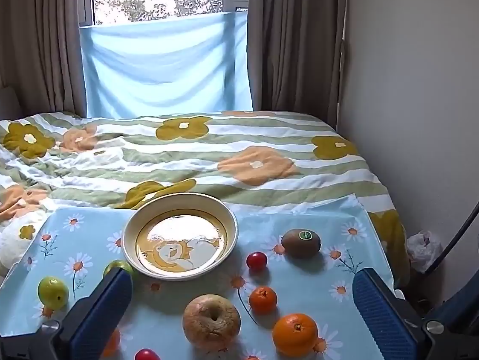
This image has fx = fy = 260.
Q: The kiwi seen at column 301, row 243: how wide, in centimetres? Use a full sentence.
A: A gripper closing on the kiwi seen at column 301, row 243 needs an opening of about 6.6 cm.
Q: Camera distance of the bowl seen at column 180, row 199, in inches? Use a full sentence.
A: The camera is separated from the bowl seen at column 180, row 199 by 19.9 in.
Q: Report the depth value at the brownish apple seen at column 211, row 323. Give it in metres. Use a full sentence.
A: From the viewpoint of this photo, the brownish apple seen at column 211, row 323 is 0.276 m away.
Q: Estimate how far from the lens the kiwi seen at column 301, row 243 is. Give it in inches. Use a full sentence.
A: The depth of the kiwi seen at column 301, row 243 is 16.2 in.
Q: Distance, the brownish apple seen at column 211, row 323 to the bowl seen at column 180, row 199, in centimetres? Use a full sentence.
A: Taking depth into account, the brownish apple seen at column 211, row 323 and the bowl seen at column 180, row 199 are 28.2 cm apart.
